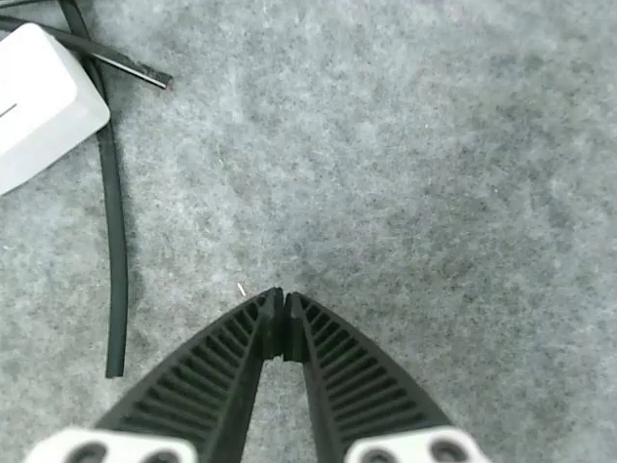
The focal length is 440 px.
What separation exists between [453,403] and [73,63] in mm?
156

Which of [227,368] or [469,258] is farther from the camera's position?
[469,258]

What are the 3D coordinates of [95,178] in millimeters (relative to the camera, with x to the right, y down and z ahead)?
(-69, -17, 144)

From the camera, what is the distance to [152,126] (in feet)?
0.47

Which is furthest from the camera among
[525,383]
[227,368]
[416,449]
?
[525,383]

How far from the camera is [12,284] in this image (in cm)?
14.1

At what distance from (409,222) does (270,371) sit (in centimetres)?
6.4

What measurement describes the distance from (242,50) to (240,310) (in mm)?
87

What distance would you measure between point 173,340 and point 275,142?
0.230ft

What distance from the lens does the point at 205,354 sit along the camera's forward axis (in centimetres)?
10.0

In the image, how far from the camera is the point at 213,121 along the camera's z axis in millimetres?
144

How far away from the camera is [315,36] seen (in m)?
0.15

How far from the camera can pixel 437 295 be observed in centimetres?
13.6

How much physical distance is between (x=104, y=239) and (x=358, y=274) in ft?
0.27

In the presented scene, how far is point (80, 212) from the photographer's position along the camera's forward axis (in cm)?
14.2

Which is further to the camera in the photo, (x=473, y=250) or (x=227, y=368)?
(x=473, y=250)

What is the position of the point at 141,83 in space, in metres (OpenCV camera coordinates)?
(-0.055, -0.049, 0.147)

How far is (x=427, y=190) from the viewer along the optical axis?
140mm

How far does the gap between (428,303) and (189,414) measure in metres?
0.08

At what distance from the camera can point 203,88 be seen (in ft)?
0.48

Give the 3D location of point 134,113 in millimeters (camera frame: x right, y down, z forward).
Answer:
(-57, -39, 145)

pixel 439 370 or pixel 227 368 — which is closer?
pixel 227 368

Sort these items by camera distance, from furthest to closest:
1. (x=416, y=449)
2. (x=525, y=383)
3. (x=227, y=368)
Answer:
(x=525, y=383) > (x=227, y=368) > (x=416, y=449)
